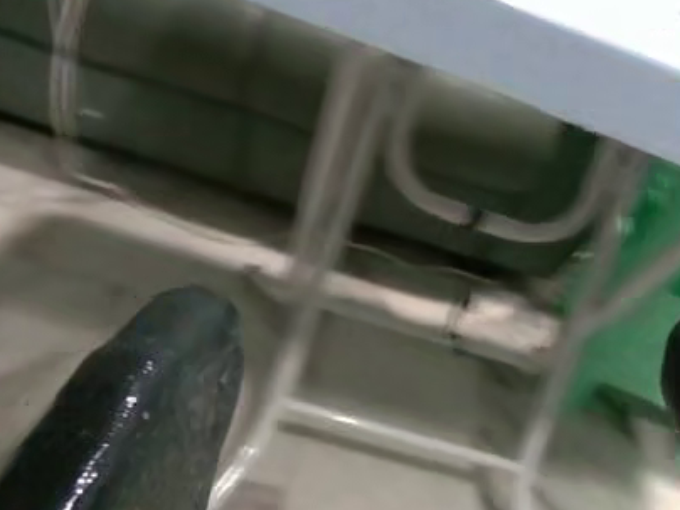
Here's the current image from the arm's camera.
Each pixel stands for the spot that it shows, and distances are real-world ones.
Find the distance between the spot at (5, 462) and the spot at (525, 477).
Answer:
879 millimeters
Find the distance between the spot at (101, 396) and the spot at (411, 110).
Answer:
766 millimeters
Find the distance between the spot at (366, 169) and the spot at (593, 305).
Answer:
329 millimeters
